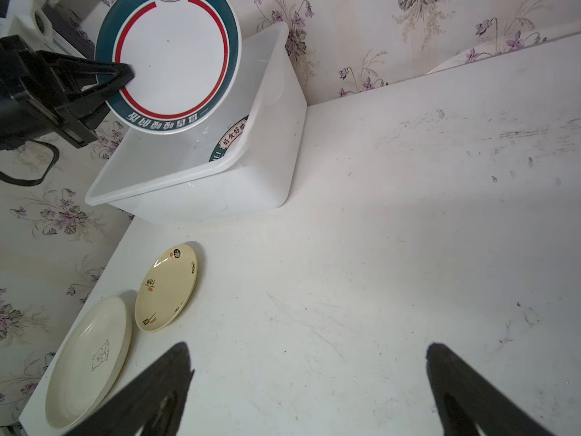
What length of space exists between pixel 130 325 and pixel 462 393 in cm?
53.8

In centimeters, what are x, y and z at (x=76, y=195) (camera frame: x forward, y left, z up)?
(66.9, 55.6, 5.6)

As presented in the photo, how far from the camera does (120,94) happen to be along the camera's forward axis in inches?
12.56

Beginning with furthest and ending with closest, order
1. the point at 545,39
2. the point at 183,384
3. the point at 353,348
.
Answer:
the point at 545,39 → the point at 353,348 → the point at 183,384

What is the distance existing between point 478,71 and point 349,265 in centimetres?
34.3

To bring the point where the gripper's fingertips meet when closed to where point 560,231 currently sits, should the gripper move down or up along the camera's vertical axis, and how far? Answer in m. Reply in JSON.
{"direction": "up", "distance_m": 0.038}

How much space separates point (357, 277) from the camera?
0.306m

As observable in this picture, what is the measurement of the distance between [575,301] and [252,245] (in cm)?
38.4

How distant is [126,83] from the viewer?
31.8 cm

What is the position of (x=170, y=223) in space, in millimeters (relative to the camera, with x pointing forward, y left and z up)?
(574, 271, -12)

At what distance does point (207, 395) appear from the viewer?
33.2cm

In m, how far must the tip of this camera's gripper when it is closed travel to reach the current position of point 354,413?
0.208

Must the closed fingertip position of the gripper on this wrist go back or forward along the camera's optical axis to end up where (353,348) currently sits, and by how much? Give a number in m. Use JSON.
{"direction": "forward", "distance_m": 0.176}

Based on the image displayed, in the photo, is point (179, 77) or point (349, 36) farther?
point (349, 36)

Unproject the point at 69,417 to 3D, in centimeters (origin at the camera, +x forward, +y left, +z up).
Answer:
(43.8, 37.3, -31.4)

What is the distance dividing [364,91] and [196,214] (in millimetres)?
400

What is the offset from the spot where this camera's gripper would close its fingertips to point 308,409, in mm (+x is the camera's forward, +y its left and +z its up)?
(170, -14, -144)

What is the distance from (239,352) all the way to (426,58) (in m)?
0.550

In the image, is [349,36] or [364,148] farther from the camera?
[349,36]

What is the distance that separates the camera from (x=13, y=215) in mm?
583

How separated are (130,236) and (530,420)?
784 mm

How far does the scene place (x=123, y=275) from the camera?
1.956ft

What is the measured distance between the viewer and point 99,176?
537mm

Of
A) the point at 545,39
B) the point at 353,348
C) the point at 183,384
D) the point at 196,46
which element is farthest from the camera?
the point at 545,39

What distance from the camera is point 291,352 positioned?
303mm

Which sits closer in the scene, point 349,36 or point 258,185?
point 258,185

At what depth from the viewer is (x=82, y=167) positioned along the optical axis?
68.0 cm
